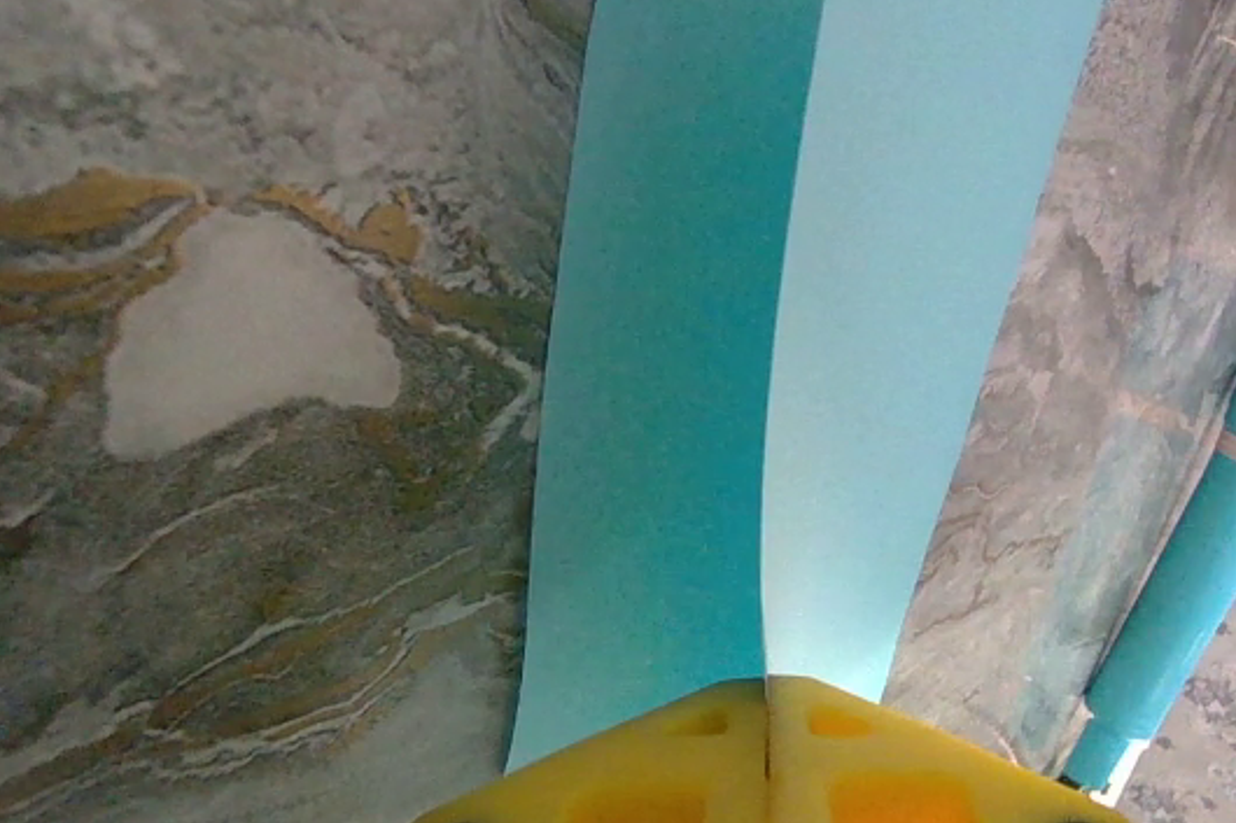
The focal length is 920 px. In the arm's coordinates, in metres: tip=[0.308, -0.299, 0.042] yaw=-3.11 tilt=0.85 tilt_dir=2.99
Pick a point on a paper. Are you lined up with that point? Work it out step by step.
Paper: pixel (754, 418)
Going straight down, the gripper lands at: (604, 610)
Error right in the picture: about 0.024 m
Error up in the picture: about 0.015 m
Picture right, in the arm's axes = (cos(yaw), sin(yaw)) = (cos(-3.11), sin(-3.11)) = (-1.000, -0.032)
Picture up, in the arm's axes = (-sin(yaw), cos(yaw)) = (0.032, -1.000)
Move = error right * picture right + error up * picture up = 0.024 * (-1.000, -0.032) + 0.015 * (0.032, -1.000) = (-0.024, -0.016) m
New position = tip + move = (0.308, -0.299) + (-0.024, -0.016) = (0.284, -0.315) m
Distance to move = sqrt((-0.024)^2 + (-0.016)^2) = 0.029 m
Lined up (within 0.02 m)? 0.029 >= 0.02, so no
